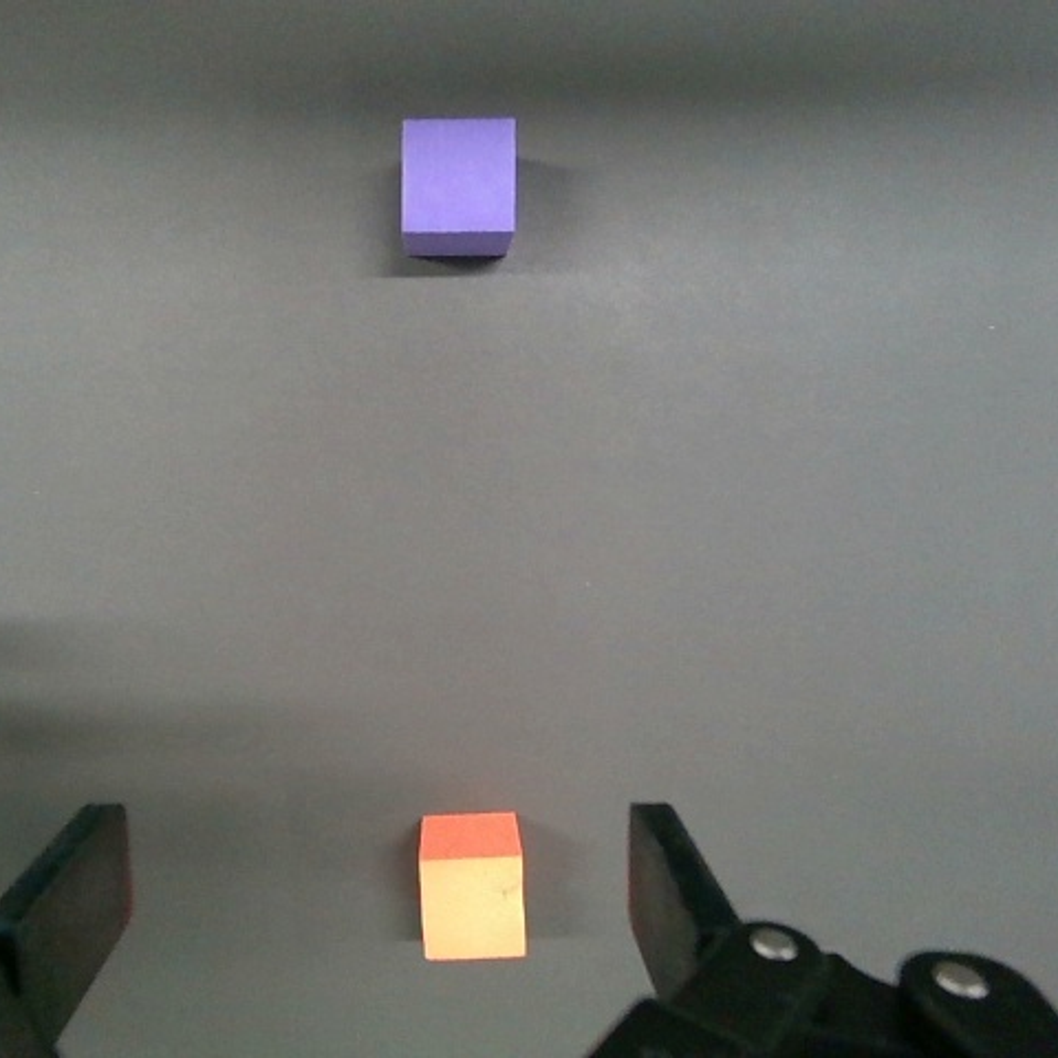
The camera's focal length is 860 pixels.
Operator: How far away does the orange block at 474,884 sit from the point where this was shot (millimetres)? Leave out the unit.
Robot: 504
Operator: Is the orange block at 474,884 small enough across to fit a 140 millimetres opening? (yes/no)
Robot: Yes.
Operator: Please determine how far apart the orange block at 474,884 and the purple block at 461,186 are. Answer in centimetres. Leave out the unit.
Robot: 40.0
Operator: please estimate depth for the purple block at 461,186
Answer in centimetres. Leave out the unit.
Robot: 46.3
